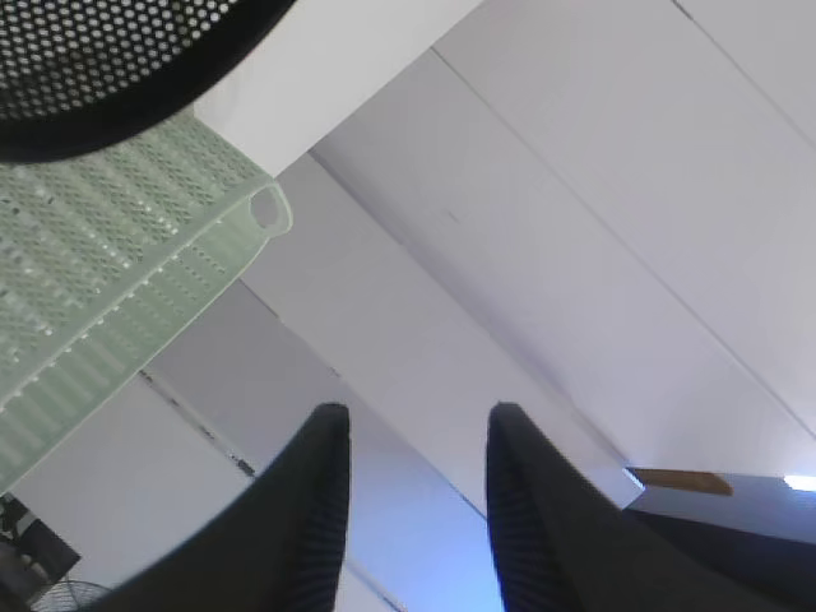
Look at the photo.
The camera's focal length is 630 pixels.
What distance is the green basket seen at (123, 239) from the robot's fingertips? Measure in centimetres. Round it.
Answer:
The fingertips are 16 centimetres from the green basket seen at (123, 239).
